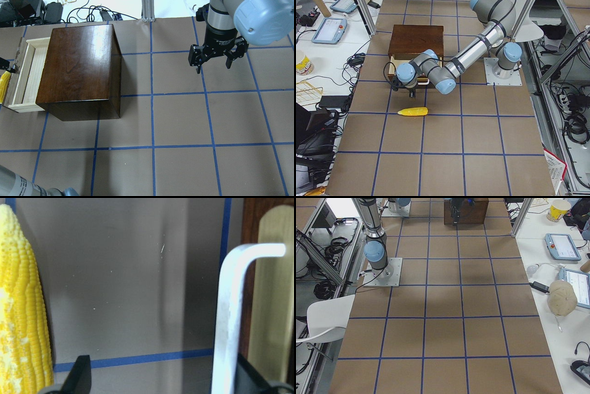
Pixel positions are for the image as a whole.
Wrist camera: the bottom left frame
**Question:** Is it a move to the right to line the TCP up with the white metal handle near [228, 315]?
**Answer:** yes

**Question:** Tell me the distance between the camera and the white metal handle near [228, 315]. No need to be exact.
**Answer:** 12 centimetres

